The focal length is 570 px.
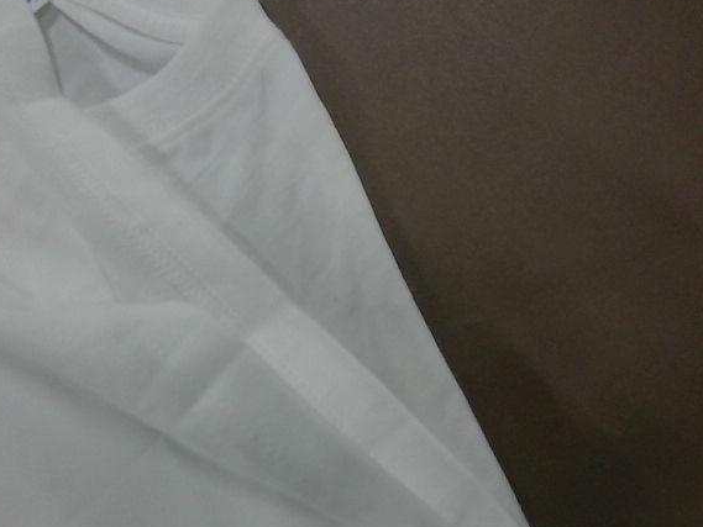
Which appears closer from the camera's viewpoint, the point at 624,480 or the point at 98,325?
the point at 624,480

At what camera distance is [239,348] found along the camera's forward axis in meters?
0.171

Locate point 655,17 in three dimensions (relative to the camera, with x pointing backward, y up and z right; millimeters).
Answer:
(-156, 68, 85)

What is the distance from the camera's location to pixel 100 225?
0.189 meters

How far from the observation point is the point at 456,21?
6.83 inches

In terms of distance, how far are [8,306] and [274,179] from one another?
0.334ft

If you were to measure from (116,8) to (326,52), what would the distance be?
3.28 inches

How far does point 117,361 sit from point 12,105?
0.108m

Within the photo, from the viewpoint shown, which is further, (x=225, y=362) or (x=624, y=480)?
(x=225, y=362)

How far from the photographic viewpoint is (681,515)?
0.468 ft

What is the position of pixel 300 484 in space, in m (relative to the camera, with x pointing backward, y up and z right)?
(-0.165, -0.063, -0.015)

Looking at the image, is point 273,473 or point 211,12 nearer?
point 273,473

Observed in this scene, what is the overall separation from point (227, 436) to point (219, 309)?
0.123ft

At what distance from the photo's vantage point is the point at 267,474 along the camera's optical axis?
168 mm

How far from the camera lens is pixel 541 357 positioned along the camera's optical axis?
0.157 meters

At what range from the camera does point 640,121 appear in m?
0.155

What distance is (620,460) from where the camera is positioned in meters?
0.148

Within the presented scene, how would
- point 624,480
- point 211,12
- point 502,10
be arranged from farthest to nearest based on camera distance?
point 211,12, point 502,10, point 624,480

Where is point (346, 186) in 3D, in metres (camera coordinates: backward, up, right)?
(-0.175, 0.024, -0.002)

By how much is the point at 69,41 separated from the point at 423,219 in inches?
5.88

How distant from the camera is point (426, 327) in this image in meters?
0.166

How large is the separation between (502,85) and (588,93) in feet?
0.079

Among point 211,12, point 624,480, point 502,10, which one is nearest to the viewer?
point 624,480
